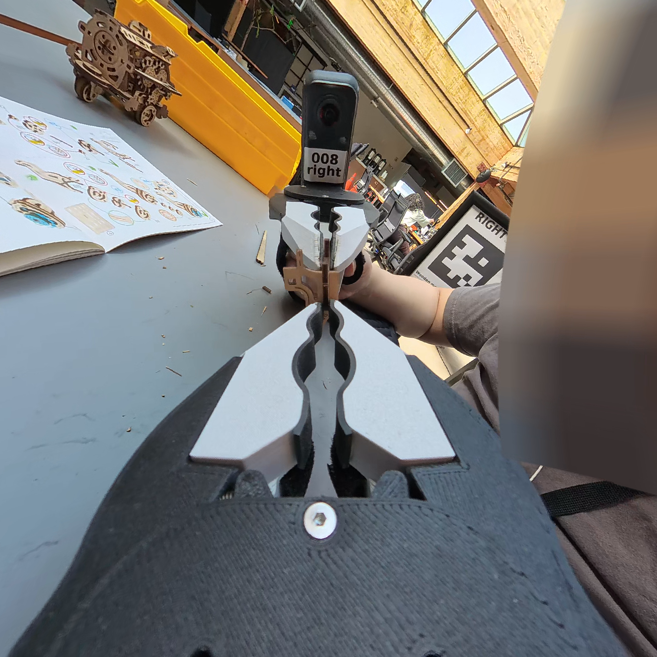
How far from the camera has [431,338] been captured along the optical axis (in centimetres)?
45.3

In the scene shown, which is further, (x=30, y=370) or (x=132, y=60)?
(x=132, y=60)

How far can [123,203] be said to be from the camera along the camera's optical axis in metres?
0.211

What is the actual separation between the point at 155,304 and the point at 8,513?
0.118 m

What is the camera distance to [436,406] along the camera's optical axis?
7.7 cm

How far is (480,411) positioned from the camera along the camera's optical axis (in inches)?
12.18

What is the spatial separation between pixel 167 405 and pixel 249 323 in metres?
0.099

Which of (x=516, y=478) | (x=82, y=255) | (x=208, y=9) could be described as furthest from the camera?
(x=208, y=9)

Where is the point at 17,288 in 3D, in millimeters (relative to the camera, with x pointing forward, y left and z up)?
(131, 148, 19)

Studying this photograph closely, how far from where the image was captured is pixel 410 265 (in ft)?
2.747

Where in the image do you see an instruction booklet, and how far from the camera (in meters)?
[71, 184], 0.187 meters

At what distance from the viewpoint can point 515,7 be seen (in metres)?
2.955

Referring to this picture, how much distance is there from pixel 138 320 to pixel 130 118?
33.0 centimetres

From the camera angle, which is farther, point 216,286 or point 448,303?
point 448,303

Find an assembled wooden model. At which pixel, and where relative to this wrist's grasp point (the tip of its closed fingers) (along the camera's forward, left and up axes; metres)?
(120, 67), offset (0.131, 0.213, 0.254)

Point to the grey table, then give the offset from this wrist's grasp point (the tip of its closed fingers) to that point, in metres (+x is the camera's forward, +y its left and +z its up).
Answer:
(89,337), offset (-0.015, 0.119, -0.019)

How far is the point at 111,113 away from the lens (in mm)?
312

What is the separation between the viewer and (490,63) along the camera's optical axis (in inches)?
193.32

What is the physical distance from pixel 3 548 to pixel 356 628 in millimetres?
112

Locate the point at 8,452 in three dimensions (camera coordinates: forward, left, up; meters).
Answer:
(0.095, 0.111, -0.043)
